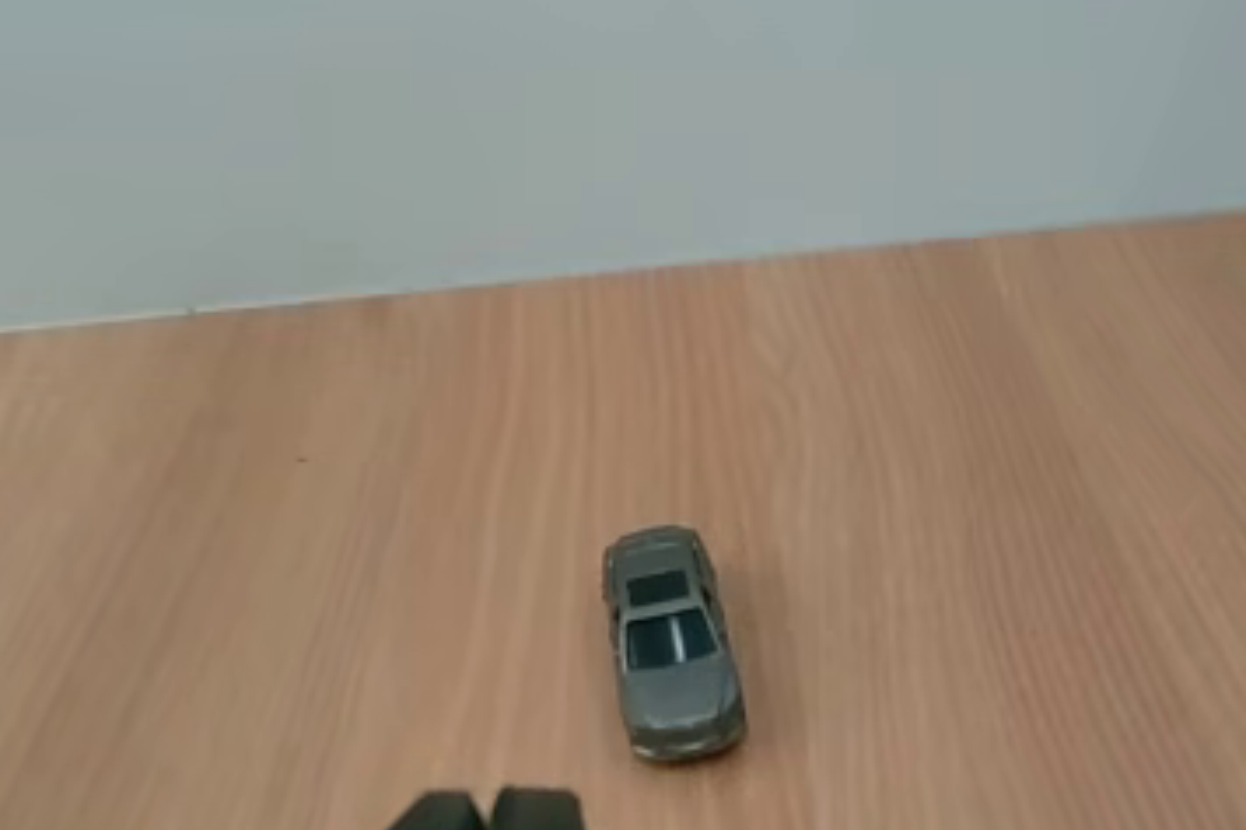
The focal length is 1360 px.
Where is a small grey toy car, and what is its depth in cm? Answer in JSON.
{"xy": [680, 688], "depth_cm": 28.8}
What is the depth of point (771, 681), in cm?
30.7
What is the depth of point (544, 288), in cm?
47.2
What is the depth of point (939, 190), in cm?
46.5
